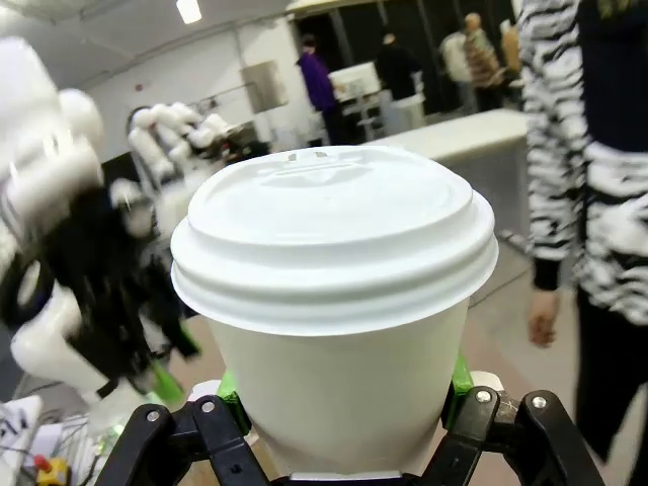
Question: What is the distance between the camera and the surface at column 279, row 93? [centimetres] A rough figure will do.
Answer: 601

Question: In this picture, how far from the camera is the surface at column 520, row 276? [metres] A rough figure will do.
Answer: 2.06

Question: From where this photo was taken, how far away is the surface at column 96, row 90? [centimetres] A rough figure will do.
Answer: 510

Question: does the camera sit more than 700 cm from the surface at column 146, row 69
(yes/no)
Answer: No

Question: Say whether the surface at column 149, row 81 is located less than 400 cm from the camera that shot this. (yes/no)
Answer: No

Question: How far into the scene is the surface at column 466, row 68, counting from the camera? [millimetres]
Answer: 4301

